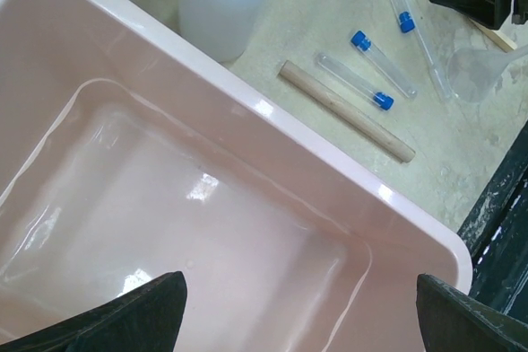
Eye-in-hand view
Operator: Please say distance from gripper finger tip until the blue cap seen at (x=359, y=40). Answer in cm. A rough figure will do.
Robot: 29
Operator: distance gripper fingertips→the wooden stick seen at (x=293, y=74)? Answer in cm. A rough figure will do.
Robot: 25
